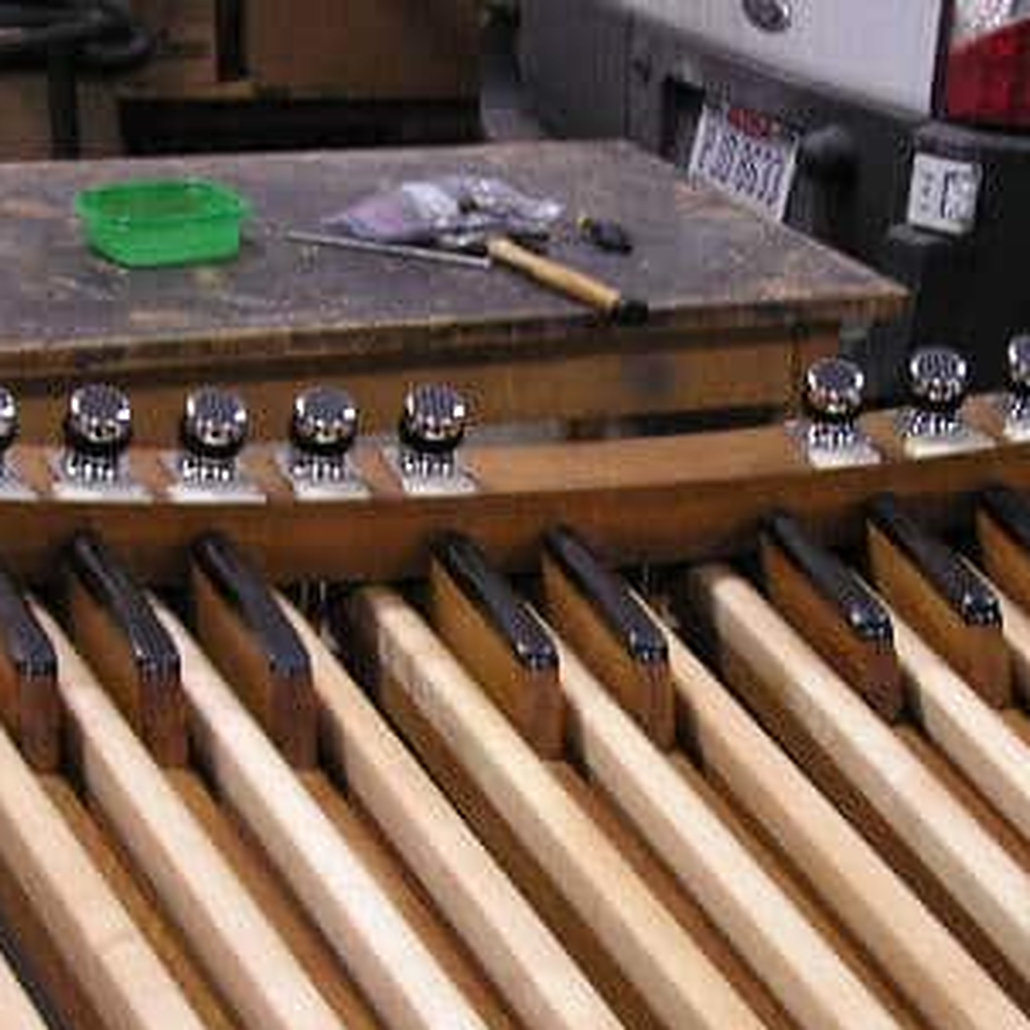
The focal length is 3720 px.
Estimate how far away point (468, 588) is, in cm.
202.3
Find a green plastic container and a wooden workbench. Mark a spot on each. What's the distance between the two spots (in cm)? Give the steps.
Green plastic container: pixel (162, 223), depth ≈ 304.3 cm
Wooden workbench: pixel (250, 298), depth ≈ 296.7 cm
Gap in the image plane ≈ 10.6 cm
Depth gap = 304.3 − 296.7 = 7.6 cm
Distance = √(gap in the image plane² + depth gap²) = √(10.6² + 7.6²) = 13.0 cm
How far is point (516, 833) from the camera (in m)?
1.923
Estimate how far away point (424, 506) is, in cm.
205.0
